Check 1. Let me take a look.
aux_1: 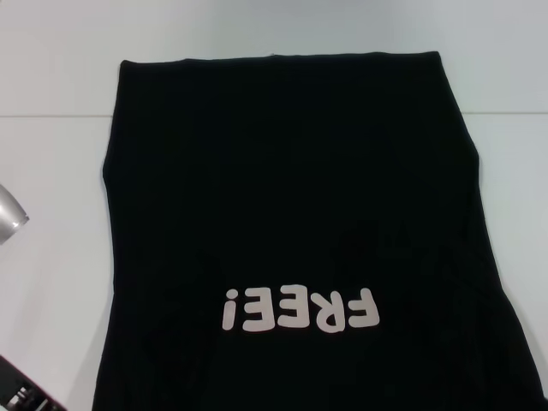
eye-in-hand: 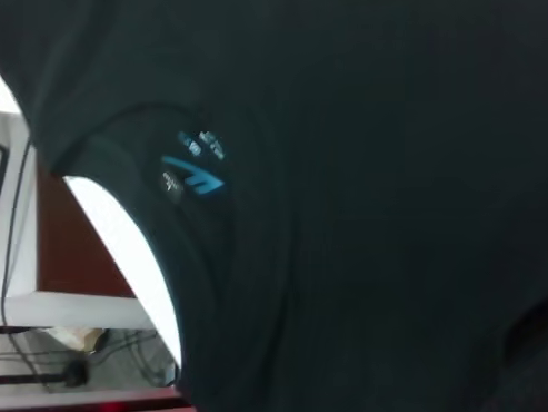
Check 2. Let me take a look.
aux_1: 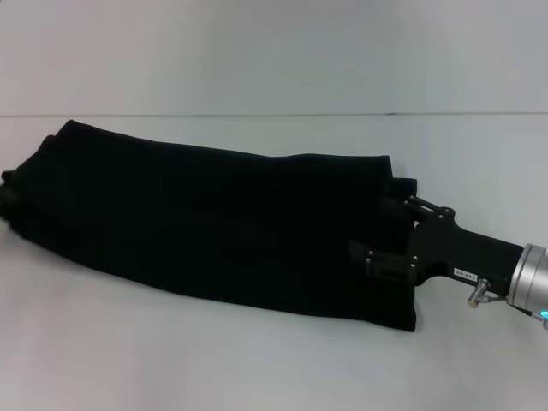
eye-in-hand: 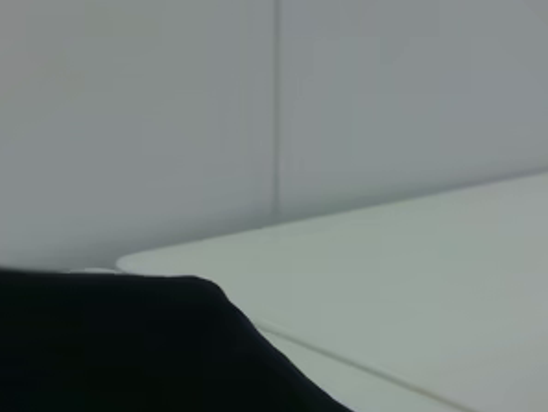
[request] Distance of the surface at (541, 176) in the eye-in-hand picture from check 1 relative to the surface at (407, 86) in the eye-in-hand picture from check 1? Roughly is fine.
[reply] 6 cm
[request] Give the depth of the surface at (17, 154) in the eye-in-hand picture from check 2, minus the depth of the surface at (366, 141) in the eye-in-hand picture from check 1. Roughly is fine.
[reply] 54 cm
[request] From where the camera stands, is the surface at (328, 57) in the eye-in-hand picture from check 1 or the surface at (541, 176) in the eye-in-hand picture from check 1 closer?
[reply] The surface at (541, 176) in the eye-in-hand picture from check 1
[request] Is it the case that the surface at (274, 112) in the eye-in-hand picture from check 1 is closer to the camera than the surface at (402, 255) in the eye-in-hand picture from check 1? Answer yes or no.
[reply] No
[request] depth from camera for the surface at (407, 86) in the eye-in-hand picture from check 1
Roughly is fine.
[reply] 27 cm
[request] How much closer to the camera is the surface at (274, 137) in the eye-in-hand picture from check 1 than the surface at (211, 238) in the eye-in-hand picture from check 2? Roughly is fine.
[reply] 64 cm
